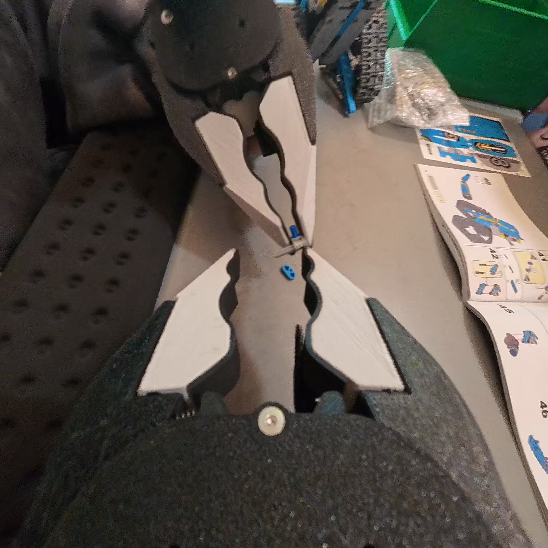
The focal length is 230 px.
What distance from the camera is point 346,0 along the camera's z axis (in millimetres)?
213

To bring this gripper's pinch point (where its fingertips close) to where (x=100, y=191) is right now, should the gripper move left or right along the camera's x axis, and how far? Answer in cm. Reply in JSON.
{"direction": "left", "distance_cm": 14.2}

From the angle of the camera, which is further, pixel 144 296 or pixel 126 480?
pixel 144 296

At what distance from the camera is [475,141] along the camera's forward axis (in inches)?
13.55

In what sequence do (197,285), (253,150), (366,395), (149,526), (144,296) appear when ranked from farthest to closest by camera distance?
1. (253,150)
2. (144,296)
3. (197,285)
4. (366,395)
5. (149,526)

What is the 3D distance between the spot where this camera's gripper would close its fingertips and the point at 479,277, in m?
0.218

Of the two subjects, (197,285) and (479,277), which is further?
(479,277)

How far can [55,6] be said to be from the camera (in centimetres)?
19.1

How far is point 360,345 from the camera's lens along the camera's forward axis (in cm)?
7.3

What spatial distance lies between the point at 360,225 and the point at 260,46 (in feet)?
0.567

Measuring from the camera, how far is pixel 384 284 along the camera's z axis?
8.77 inches

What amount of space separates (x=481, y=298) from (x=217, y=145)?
273 mm

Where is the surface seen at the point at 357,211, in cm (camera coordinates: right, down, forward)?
(9.2, -6.9, 25.4)

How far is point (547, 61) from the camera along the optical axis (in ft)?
1.100

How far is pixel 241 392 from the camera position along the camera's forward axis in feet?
0.548

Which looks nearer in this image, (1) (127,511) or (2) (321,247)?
(1) (127,511)

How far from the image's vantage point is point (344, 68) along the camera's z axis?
29.8cm

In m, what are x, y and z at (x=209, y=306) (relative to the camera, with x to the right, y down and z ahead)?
(-0.025, 0.013, 0.089)

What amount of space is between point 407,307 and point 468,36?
396mm

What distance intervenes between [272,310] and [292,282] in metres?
0.033

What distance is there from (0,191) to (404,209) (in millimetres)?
367

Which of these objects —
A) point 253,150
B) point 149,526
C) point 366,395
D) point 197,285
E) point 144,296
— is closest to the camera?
point 149,526

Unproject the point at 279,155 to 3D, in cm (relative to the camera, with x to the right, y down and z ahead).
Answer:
(0.4, -7.8, 15.2)

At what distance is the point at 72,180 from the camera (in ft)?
0.620

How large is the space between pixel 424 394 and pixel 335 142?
1.019 ft

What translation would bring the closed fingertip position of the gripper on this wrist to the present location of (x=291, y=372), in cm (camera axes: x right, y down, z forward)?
(1.5, 9.2, 2.5)

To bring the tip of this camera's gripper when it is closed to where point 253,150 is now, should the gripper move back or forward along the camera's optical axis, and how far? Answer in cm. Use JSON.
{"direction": "forward", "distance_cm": 5.6}
